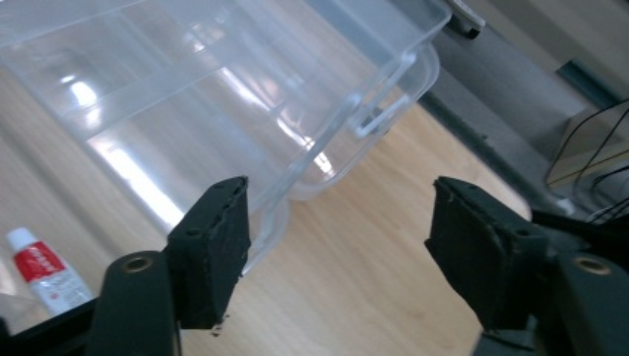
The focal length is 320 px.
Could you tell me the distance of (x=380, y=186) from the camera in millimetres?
389

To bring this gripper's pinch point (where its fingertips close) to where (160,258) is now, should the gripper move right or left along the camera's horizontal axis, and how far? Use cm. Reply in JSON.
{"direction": "left", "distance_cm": 4.0}

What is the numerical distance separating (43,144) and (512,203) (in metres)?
0.547

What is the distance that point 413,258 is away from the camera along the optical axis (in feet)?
1.182

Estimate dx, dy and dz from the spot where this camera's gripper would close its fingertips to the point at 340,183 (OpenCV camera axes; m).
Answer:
(0.022, 0.000, 0.261)

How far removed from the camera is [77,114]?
0.312 meters

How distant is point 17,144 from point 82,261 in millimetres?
125

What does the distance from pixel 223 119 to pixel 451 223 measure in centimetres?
31.5

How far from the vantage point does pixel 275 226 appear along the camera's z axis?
32.8cm

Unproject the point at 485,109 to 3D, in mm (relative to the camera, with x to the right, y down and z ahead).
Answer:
(809, -323, 1511)

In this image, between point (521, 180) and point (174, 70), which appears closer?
point (174, 70)

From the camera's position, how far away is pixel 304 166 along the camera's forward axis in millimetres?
365

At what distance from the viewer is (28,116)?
29.7 centimetres

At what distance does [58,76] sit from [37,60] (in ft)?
0.086

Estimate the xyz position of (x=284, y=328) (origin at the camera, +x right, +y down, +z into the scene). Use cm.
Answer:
(-2.7, 13.6, 28.9)

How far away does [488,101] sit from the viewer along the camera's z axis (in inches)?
60.49

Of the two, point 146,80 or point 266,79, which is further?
point 266,79

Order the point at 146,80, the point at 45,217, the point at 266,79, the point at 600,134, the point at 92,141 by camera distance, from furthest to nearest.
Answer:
the point at 600,134, the point at 266,79, the point at 146,80, the point at 92,141, the point at 45,217

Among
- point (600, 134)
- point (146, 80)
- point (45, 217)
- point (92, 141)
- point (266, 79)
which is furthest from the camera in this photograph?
point (600, 134)

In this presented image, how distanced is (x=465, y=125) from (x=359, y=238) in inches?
49.90

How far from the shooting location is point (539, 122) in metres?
1.595

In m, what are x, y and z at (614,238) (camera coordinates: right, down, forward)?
(0.970, 0.195, 1.033)

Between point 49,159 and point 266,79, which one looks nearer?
point 49,159

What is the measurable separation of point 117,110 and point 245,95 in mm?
134

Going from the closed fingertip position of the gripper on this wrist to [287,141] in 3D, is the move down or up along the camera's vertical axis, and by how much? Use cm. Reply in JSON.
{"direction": "up", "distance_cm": 4.8}

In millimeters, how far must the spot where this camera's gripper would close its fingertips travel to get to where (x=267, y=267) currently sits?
218

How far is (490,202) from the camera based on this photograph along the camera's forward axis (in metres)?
0.081
